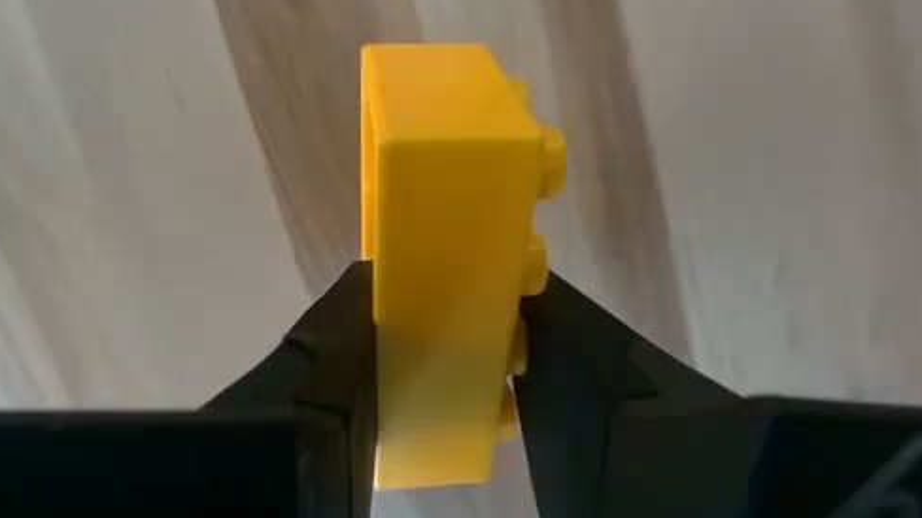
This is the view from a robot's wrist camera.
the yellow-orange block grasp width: 0.023 meters
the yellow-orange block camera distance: 0.071 meters
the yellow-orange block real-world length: 0.069 meters
